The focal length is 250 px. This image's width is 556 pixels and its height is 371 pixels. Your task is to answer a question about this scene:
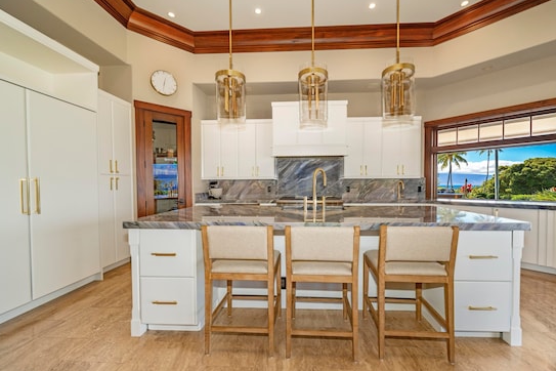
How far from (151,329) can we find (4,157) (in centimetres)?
176

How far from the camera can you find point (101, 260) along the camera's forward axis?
3091 mm

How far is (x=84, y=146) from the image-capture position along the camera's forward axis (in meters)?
2.88

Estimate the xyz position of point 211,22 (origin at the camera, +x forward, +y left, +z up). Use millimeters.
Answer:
(3787, 936, 2347)

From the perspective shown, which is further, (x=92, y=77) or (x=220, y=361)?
(x=92, y=77)

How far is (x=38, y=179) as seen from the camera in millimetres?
2386

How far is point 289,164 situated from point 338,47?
2.00 m

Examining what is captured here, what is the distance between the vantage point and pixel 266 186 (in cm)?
460

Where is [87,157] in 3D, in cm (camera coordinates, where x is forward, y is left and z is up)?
(291, 204, 30)

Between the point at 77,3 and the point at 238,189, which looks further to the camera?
the point at 238,189

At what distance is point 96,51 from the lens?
337cm

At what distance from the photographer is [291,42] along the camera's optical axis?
3.94m

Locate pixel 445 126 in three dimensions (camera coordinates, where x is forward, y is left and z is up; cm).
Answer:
(416, -288, 100)

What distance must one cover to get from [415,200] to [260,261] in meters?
3.39

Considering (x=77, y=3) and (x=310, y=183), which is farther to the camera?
(x=310, y=183)

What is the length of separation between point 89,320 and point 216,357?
1.27 metres

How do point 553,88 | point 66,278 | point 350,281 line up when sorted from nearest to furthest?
point 350,281 < point 66,278 < point 553,88

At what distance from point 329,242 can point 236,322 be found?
116cm

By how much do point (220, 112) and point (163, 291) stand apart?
1.47m

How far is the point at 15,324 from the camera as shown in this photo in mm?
2156

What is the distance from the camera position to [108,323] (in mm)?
2132

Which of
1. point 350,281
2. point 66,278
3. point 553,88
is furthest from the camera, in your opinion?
point 553,88

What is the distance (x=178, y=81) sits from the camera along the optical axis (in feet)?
13.4
